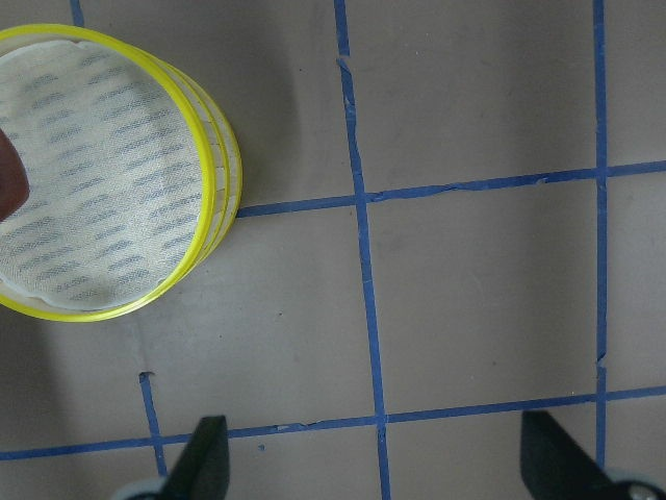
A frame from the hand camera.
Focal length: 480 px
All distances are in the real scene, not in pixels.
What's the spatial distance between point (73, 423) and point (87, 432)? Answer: 0.019 m
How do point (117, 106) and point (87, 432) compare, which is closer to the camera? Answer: point (117, 106)
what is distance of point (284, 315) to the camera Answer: 0.501 m
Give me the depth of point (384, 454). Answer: 0.530 m
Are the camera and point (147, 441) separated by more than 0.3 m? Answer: yes
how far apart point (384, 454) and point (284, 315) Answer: 0.192 m
